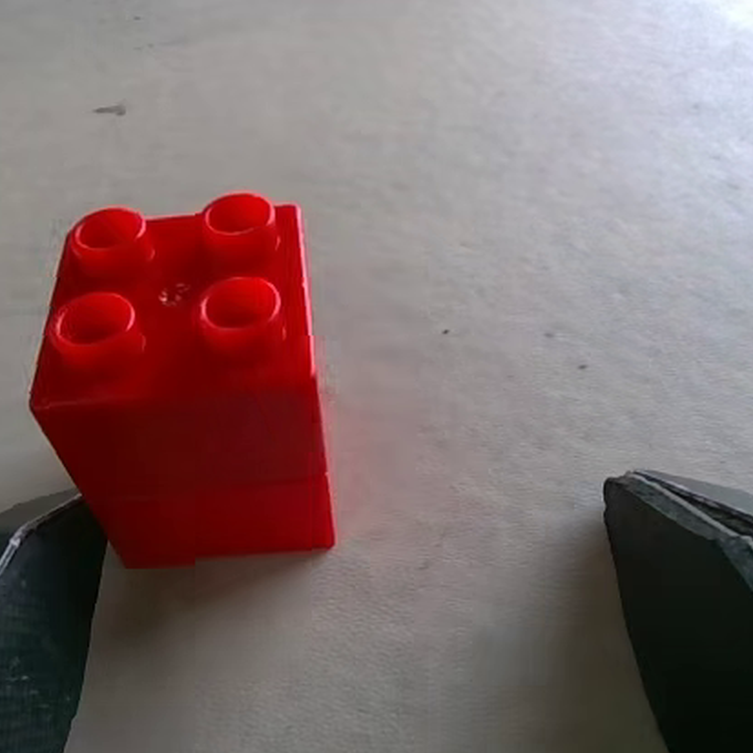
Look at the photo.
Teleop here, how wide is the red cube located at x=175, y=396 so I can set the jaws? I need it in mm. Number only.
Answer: 31
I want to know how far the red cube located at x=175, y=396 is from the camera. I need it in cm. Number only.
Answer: 7.8
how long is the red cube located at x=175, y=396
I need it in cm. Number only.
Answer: 4.6
